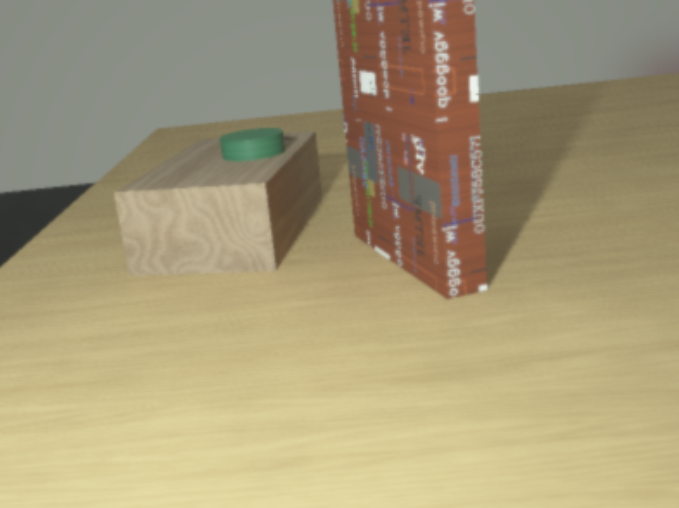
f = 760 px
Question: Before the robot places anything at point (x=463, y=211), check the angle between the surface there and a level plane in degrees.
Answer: 90

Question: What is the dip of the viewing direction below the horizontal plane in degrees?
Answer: 19

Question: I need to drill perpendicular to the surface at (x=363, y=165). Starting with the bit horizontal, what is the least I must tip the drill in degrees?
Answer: 0

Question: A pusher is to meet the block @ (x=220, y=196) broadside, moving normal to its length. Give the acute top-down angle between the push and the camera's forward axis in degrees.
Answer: 81

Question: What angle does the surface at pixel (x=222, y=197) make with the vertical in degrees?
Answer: 0

